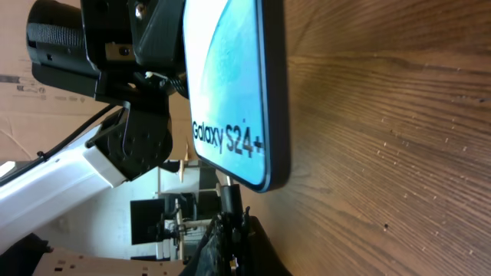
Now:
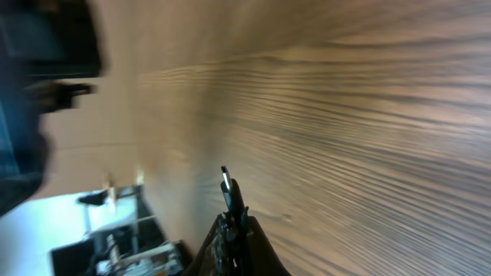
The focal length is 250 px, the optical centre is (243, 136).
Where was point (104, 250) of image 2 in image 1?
[172, 211]
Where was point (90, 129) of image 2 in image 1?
[179, 105]
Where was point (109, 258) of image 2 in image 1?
[174, 219]
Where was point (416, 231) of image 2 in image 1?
out of view
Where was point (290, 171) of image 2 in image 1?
[399, 181]
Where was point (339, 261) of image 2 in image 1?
out of view
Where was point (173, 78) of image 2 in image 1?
hidden
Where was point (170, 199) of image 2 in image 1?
hidden
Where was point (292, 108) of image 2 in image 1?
[415, 116]
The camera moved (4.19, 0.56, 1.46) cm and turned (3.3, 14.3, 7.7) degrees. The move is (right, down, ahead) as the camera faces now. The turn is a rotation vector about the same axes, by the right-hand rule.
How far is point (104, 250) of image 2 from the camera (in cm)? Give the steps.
Same point in image 1: (172, 211)
Lens distortion: small
With the camera's turn undone = (172, 211) rotated by (-3.3, -14.3, -7.7) degrees = (109, 251)
Parallax in x = 109 - 104 = 5 px, too small to triangulate
Depth by eye ≈ 316.7 cm
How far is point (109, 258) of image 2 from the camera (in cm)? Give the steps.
Same point in image 1: (174, 219)
Lens distortion: small
With the camera's turn undone = (174, 219) rotated by (-3.3, -14.3, -7.7) degrees = (113, 259)
Parallax in x = 113 - 109 = 4 px, too small to triangulate
Depth by eye ≈ 306.6 cm
